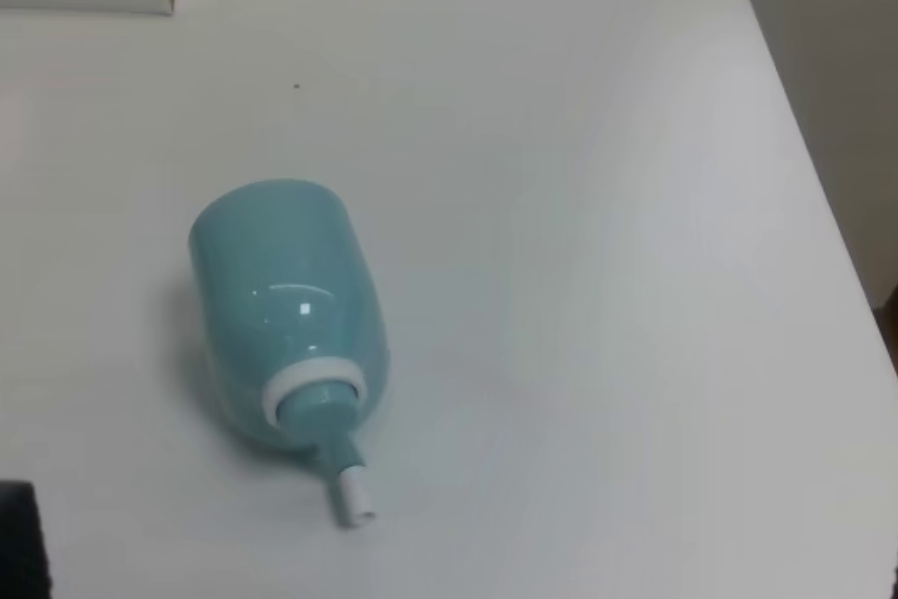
[request] In standard image coordinates, is the x value of the sharpener at x=282, y=323 less than half the image width?
[reply] Yes
[request] Scanning the image from right to left, would you reach the sharpener at x=282, y=323 after or before the gripper?
[reply] After
